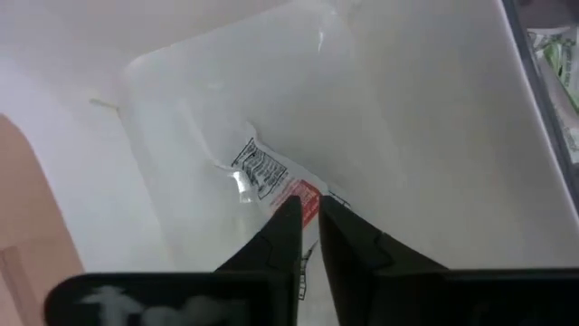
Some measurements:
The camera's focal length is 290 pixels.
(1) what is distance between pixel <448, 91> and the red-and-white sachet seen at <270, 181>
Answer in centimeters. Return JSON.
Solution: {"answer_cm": 8.4}
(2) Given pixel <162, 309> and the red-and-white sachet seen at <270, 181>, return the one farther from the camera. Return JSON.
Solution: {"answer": "red-and-white sachet seen at <270, 181>"}
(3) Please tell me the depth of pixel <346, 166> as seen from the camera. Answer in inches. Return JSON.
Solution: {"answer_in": 5.8}
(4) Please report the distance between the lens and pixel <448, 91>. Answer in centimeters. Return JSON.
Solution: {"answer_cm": 9.9}
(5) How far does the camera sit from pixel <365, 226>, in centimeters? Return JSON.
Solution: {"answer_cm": 7.9}
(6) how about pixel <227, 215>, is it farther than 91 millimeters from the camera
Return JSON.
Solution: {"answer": true}
